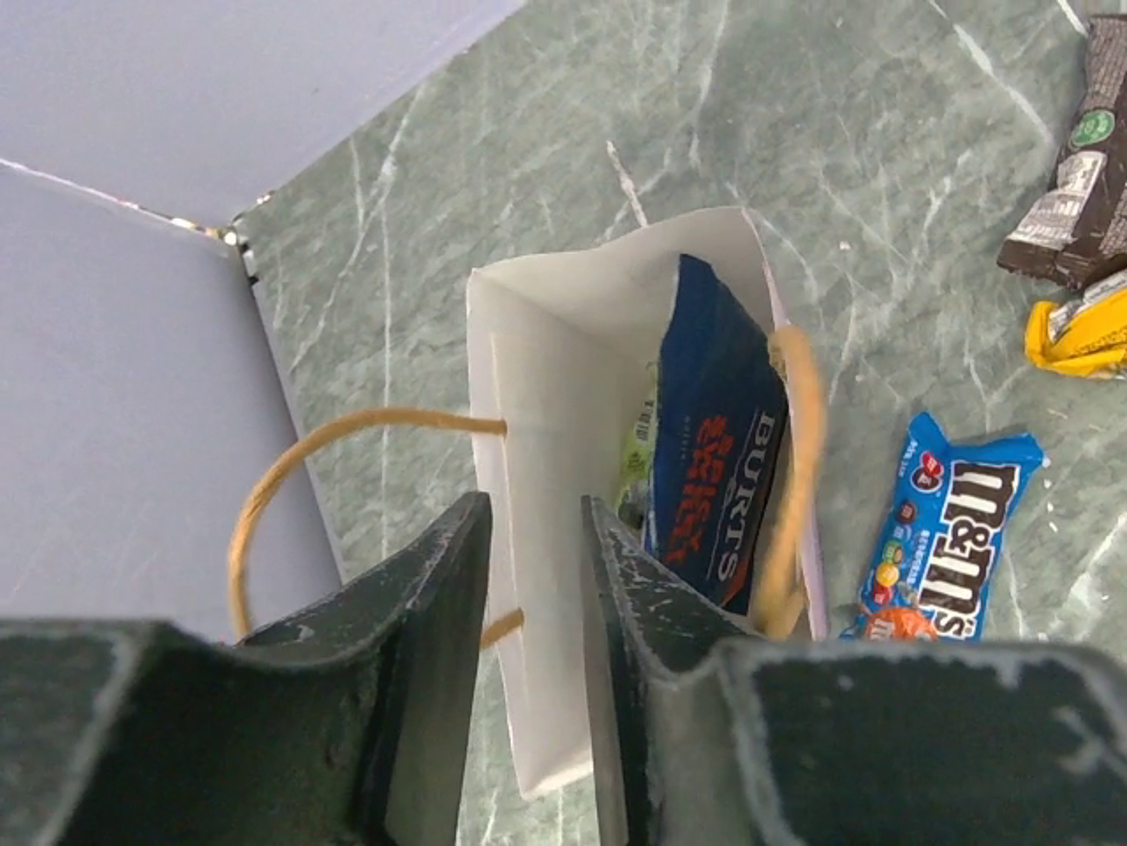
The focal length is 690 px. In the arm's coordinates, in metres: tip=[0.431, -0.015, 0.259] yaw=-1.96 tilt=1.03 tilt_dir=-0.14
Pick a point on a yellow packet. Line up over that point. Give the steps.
Yellow packet: at (1075, 339)
Spot straight below the gripper: (669, 510)
Error right in the image: about 0.146 m
Error up in the image: about 0.072 m
Image right, in the arm's axes = (cos(yaw), sin(yaw)) = (cos(-1.96), sin(-1.96)) = (-0.379, -0.925)
Image up, in the arm's axes = (-sin(yaw), cos(yaw)) = (0.925, -0.379)
Move = error right * image right + error up * image up = 0.146 * (-0.379, -0.925) + 0.072 * (0.925, -0.379) = (0.011, -0.162) m
New position = tip + move = (0.431, -0.015) + (0.011, -0.162) = (0.442, -0.177) m
Length of the move = sqrt(0.011^2 + (-0.162)^2) = 0.162 m
Lined up to begin with (within 0.02 m)? 0.162 >= 0.02, so no
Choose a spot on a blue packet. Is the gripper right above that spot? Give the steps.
Blue packet: at (925, 591)
Spot straight below the gripper: (669, 510)
Error right in the image: about 0.082 m
Error up in the image: about -0.038 m
Image right, in the arm's axes = (cos(yaw), sin(yaw)) = (cos(-1.96), sin(-1.96)) = (-0.379, -0.925)
Image up, in the arm's axes = (-sin(yaw), cos(yaw)) = (0.925, -0.379)
Move = error right * image right + error up * image up = 0.082 * (-0.379, -0.925) + (-0.038) * (0.925, -0.379) = (-0.066, -0.061) m
New position = tip + move = (0.431, -0.015) + (-0.066, -0.061) = (0.365, -0.076) m
Length of the move = sqrt((-0.066)^2 + (-0.061)^2) = 0.090 m
Lined up (within 0.02 m)? 0.090 >= 0.02, so no
